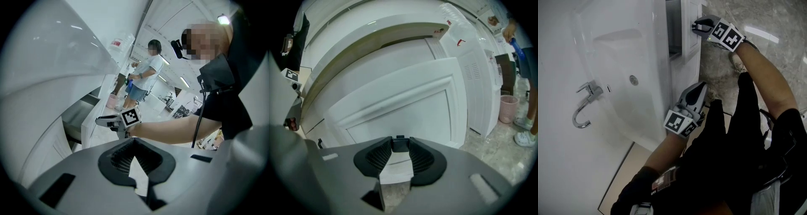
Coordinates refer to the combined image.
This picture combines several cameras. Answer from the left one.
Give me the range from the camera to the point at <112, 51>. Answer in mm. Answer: 632
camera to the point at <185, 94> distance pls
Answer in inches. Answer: 201.6
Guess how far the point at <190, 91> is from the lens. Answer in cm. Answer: 449.2
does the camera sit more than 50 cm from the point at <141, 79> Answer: Yes
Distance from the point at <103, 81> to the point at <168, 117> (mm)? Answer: 4472
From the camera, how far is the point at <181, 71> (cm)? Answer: 319.8
